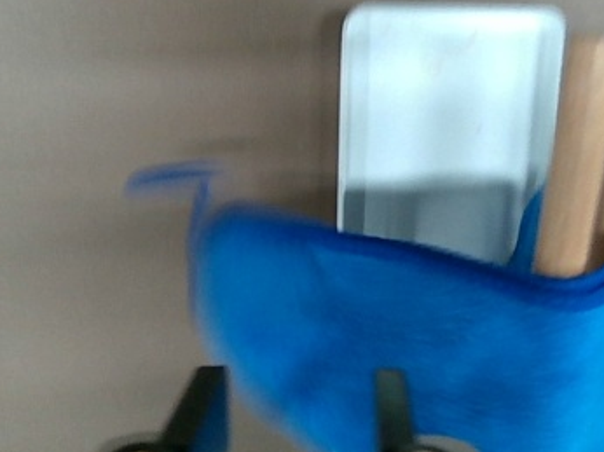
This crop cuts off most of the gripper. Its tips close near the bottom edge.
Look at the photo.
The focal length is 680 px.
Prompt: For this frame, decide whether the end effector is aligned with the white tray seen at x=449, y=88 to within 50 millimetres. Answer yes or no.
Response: No

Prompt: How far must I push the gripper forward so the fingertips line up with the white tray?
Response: Roughly 162 millimetres.

